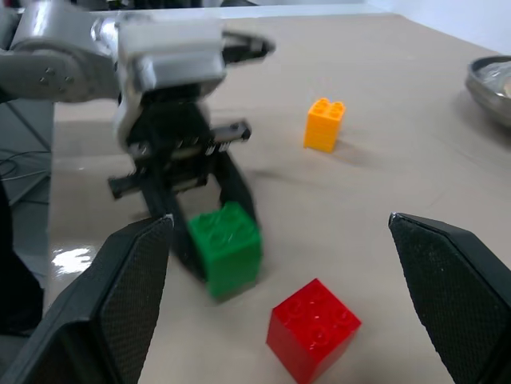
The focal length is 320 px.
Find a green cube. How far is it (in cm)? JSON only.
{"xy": [226, 236], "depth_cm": 17.2}
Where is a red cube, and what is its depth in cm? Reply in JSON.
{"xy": [313, 327], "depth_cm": 14.3}
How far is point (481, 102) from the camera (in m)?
0.326
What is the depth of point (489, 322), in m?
0.061
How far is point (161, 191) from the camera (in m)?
0.184
